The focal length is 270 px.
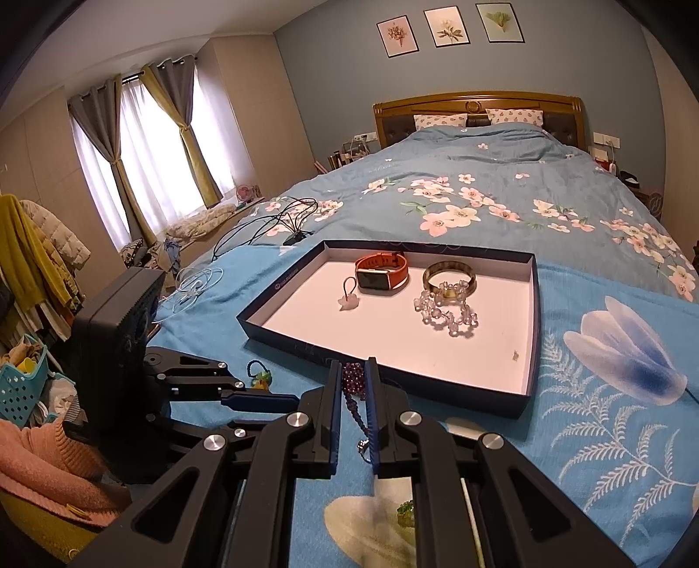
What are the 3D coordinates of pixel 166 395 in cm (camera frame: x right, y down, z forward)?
(-13.4, 6.8, 15.3)

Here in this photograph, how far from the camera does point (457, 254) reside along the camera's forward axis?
30.2cm

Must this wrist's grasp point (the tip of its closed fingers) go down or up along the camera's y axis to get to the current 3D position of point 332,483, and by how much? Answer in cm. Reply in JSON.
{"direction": "down", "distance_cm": 8.9}

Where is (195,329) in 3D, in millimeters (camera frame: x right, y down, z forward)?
(-234, 40, 356)

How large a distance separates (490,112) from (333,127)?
1.609 metres

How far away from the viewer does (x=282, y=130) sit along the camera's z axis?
7.680ft

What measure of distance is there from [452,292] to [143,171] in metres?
2.660

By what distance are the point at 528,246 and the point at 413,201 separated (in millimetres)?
311

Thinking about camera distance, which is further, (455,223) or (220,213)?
(220,213)

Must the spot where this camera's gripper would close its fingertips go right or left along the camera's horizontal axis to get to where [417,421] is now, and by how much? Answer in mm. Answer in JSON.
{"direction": "right", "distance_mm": 20}

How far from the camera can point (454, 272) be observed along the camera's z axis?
0.306 metres

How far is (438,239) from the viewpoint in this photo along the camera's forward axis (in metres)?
0.504

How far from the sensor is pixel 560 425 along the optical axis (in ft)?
0.439

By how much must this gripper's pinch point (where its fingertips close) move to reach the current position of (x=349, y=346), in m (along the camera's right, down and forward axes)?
(-0.002, 0.006, 0.129)

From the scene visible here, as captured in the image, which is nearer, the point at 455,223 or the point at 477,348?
the point at 477,348

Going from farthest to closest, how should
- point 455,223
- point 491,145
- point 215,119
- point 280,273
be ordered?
point 215,119, point 491,145, point 455,223, point 280,273

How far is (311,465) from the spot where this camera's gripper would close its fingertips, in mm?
66

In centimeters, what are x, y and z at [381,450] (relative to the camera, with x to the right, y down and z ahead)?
(0.9, 4.3, 7.0)

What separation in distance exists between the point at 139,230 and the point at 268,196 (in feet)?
4.355

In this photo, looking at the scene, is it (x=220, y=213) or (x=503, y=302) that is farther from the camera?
(x=220, y=213)

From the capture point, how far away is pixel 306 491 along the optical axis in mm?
154

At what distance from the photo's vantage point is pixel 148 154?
1.623 meters

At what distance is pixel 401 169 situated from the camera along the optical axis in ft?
3.058

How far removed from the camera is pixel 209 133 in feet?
6.676

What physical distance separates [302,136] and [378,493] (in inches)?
125.42

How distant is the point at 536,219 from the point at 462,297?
19.09 inches

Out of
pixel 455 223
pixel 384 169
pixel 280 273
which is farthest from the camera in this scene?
pixel 384 169
